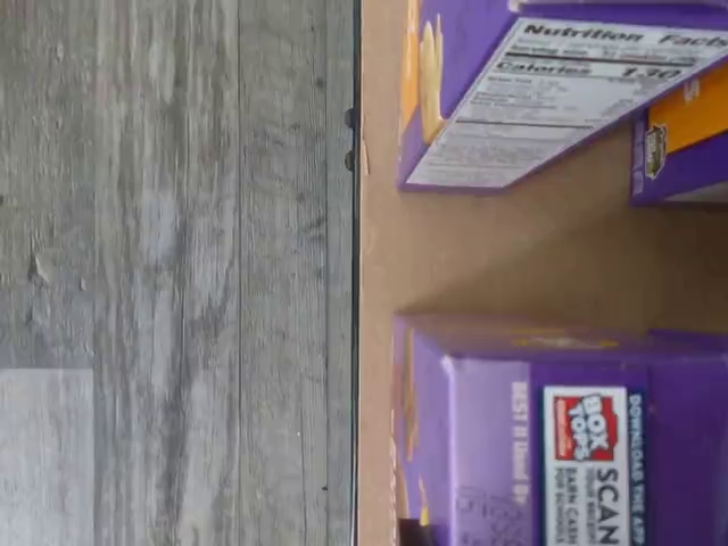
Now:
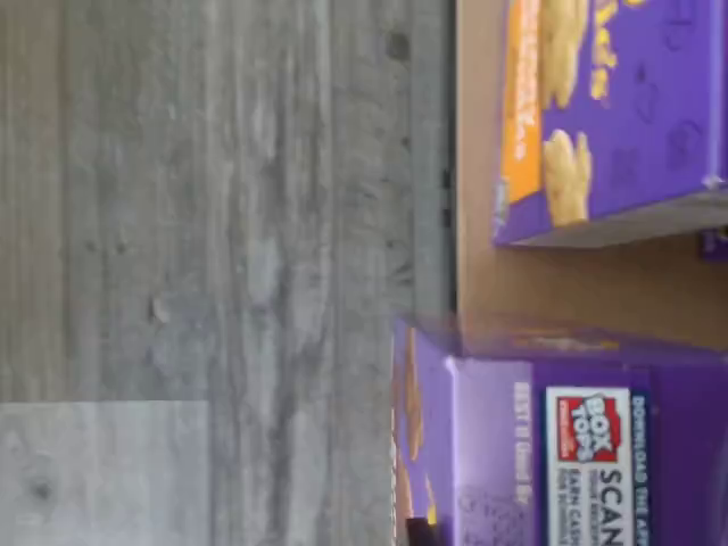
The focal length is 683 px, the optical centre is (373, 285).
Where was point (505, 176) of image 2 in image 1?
[402, 104]
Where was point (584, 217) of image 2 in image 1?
[440, 118]
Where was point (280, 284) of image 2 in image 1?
[177, 240]
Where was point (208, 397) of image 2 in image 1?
[95, 364]
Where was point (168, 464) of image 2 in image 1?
[50, 437]
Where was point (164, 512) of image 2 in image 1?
[45, 490]
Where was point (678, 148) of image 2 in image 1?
out of view
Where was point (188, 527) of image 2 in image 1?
[71, 507]
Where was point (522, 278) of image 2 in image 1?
[430, 227]
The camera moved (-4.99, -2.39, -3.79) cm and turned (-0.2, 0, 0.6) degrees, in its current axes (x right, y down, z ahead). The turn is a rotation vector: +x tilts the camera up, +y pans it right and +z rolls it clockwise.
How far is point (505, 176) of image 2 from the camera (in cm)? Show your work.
Match in image 1: (402, 104)
Lens distortion: small
Corrected for the turn = (402, 104) rotated by (0.2, 0, -0.6) degrees = (400, 101)
Disparity in x = 400 - 505 = -105 px
Pixels from centre = 400 - 373 = 27 px
Depth = (focal length × move right - pixels from centre × move ahead) / disparity = (683 × (-4.99) - 27 × (-3.79)) / (-105) = (-3408.17 - (-102.33)) / (-105) = -3305.84 / (-105) = 31.5 cm
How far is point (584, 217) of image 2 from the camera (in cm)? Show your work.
Match in image 1: (440, 118)
Lens distortion: small
Corrected for the turn = (440, 118) rotated by (0.2, 0, -0.6) degrees = (438, 115)
Disparity in x = 438 - 584 = -146 px
Pixels from centre = 438 - 373 = 65 px
Depth = (focal length × move right - pixels from centre × move ahead) / disparity = (683 × (-4.99) - 65 × (-3.79)) / (-146) = (-3408.17 - (-246.35)) / (-146) = -3161.82 / (-146) = 21.7 cm
